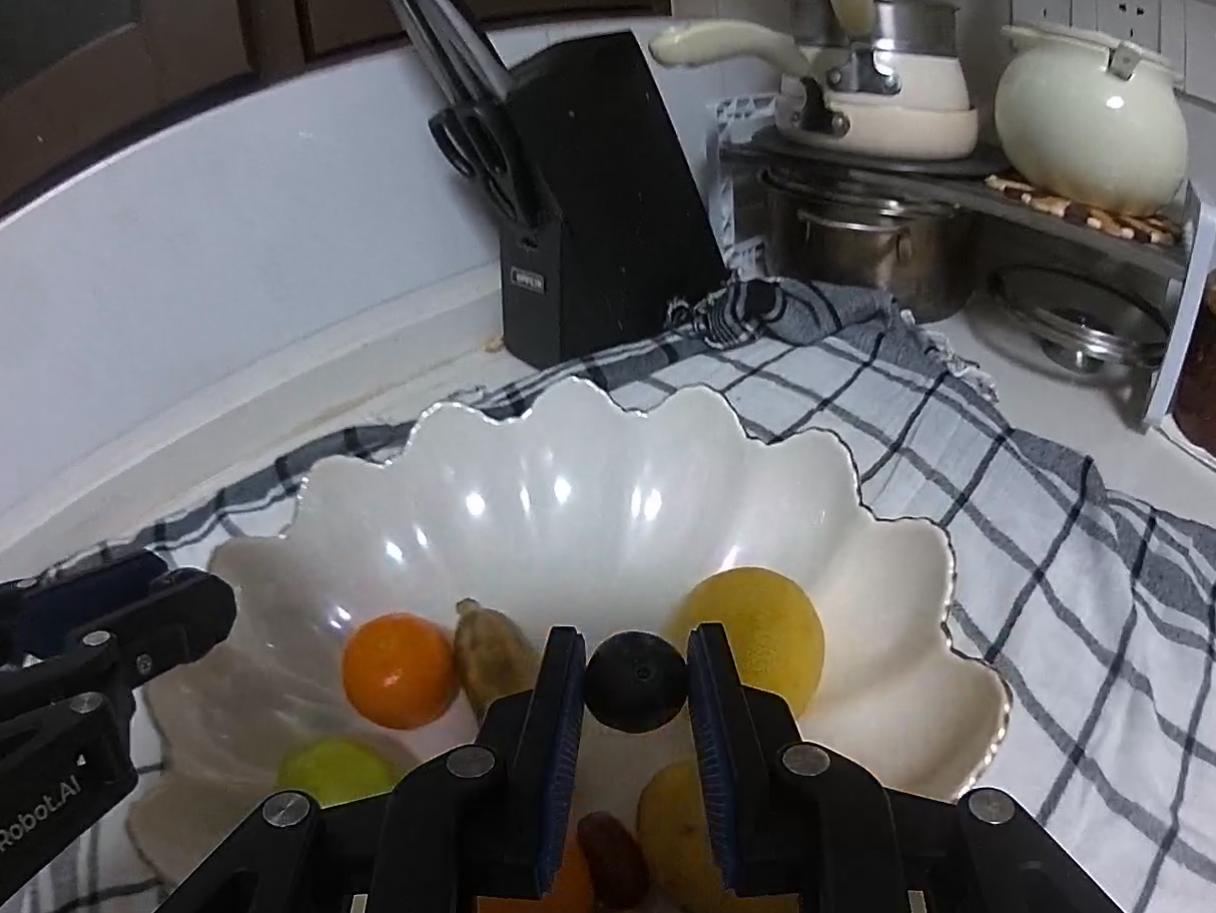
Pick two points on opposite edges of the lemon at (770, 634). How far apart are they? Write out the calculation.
Physical size ≈ 5.0 cm
Edges: (694, 587), (822, 666)
Size in pixels = √((822 − 694)² + (666 − 587)²) = 150 px
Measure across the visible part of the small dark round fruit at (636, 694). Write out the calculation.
Physical size ≈ 2.1 cm
Edges: (636, 630), (636, 734)
Size in pixels = 734 − 630 = 104 px
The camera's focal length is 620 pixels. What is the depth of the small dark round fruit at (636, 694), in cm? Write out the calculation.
Distance from the camera = focal length × physical size / size in pixels = 620 × 2.1 / 104 = 12.5 cm
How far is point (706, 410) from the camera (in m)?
0.266
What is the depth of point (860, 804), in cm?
6.7
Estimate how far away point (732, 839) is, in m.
0.070
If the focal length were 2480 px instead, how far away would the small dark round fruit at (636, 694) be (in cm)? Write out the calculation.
Distance from the camera = focal length × physical size / size in pixels = 2480 × 2.1 / 104 = 50.1 cm
